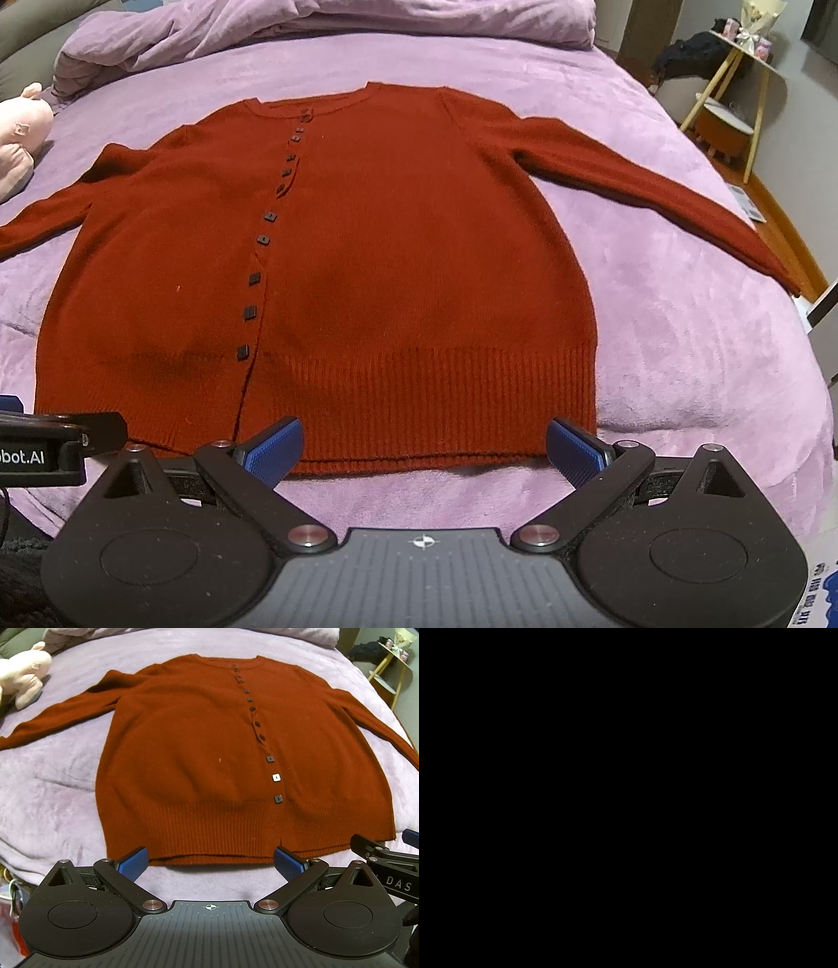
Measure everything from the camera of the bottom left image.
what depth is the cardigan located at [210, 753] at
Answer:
I'd say 26.4 centimeters.
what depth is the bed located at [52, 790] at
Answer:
I'd say 23.6 centimeters.
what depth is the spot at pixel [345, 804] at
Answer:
I'd say 24.3 centimeters.
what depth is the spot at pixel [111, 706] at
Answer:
I'd say 30.6 centimeters.
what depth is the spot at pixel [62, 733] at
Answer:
I'd say 28.4 centimeters.
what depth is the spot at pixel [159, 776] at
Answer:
I'd say 24.7 centimeters.
